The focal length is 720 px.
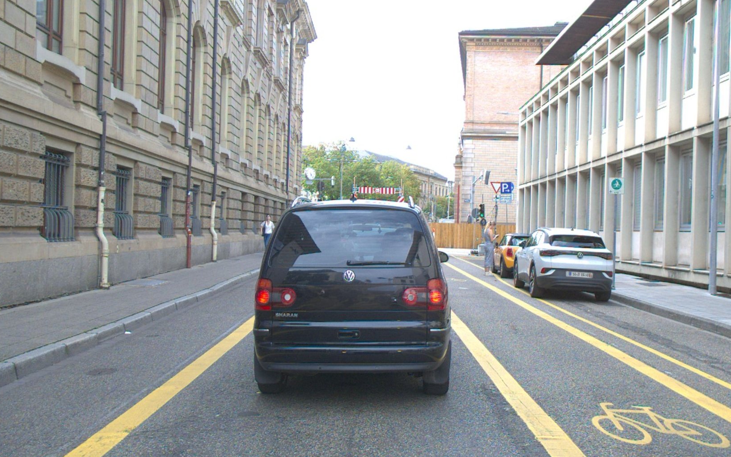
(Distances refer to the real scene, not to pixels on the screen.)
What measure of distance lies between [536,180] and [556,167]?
4.81 m

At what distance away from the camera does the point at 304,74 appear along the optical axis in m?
54.1

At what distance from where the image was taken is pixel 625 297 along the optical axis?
16.8 metres

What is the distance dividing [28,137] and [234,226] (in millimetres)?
18065

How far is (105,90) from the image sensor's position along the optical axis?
1541cm

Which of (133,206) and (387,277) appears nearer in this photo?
(387,277)

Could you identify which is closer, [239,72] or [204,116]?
[204,116]

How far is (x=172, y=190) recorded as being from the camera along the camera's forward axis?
21.1 m

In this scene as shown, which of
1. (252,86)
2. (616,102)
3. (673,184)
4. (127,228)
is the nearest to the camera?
(127,228)

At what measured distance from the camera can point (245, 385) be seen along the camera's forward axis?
7144 mm

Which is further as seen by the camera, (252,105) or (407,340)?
(252,105)

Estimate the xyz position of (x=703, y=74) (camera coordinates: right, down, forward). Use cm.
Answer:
(914, -398, 1921)

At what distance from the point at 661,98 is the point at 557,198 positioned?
12312 millimetres

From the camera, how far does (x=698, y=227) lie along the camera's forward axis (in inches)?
757

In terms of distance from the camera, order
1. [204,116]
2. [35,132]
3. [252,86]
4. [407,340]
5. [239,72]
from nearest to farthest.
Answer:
[407,340], [35,132], [204,116], [239,72], [252,86]

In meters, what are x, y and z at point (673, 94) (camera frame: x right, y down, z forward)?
(9.17, -3.79, 21.16)

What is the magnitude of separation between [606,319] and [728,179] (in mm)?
6935

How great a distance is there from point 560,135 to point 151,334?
27.9 meters

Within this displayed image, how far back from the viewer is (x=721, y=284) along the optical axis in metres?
18.0

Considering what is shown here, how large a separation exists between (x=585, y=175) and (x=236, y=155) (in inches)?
587

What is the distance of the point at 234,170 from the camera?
98.7ft

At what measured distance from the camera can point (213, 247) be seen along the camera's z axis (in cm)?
2565

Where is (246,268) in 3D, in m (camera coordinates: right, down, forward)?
(-3.87, 1.26, 23.60)
